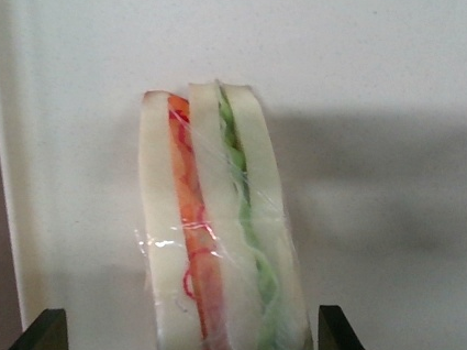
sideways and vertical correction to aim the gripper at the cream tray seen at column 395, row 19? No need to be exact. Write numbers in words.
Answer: Eight centimetres right, then ten centimetres up.
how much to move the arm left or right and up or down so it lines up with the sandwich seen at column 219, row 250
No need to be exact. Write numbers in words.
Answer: One centimetre right, then three centimetres up.
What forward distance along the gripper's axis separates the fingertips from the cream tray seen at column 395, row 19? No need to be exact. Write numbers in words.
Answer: Two centimetres.
